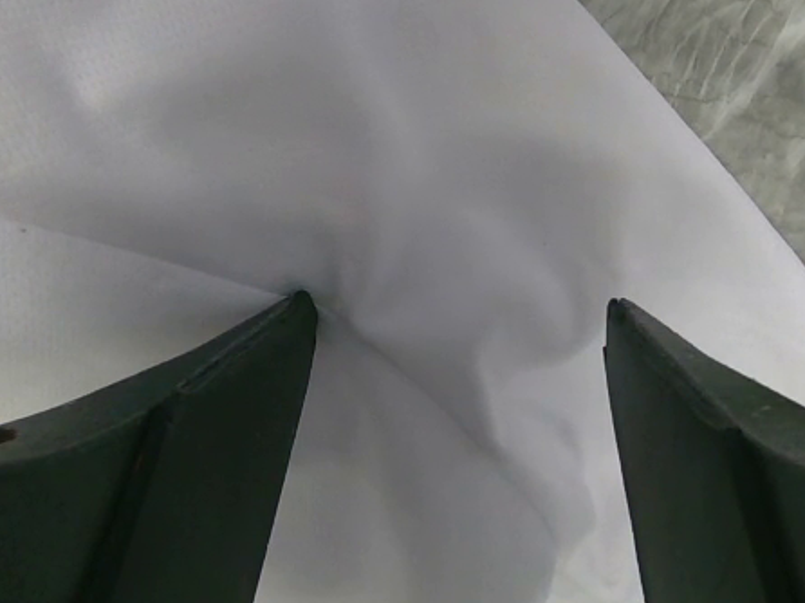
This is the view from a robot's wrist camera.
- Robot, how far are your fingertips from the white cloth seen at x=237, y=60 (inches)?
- approx. 2.6 inches
